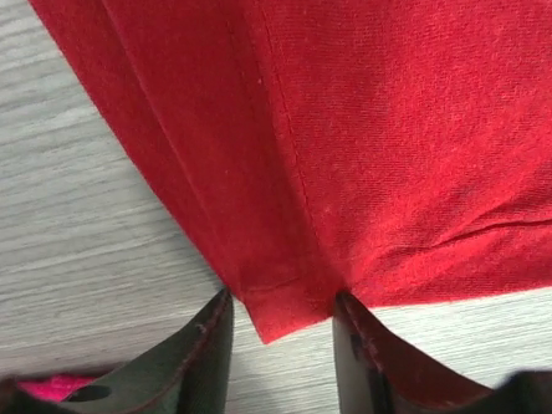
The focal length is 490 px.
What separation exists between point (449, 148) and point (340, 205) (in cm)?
2.9

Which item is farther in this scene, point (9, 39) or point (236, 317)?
point (236, 317)

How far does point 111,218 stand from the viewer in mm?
121

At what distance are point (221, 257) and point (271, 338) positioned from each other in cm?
4.6

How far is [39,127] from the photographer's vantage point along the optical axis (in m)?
0.101

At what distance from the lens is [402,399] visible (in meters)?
0.062

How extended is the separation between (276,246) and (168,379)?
0.061m

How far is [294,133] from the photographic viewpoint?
0.107 m

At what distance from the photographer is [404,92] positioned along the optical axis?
3.90 inches

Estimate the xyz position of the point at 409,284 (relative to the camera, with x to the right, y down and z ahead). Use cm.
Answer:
(4.2, 2.4, 15.0)

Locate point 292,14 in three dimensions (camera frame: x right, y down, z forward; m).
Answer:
(0.003, -0.034, 0.087)

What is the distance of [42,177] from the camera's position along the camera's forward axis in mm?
111

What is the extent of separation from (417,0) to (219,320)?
80 millimetres

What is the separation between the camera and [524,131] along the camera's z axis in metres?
0.108

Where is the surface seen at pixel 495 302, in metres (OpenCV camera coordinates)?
(0.076, 0.033, 0.163)

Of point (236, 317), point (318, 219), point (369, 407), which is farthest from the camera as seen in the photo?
point (236, 317)

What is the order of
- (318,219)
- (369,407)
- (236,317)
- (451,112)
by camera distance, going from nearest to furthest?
(369,407) < (451,112) < (318,219) < (236,317)

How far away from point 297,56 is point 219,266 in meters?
0.066

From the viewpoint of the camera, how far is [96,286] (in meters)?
0.141

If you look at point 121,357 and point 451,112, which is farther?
point 121,357

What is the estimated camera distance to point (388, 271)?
5.69 inches

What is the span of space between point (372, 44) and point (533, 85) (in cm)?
3.6

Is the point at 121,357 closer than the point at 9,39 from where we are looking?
No
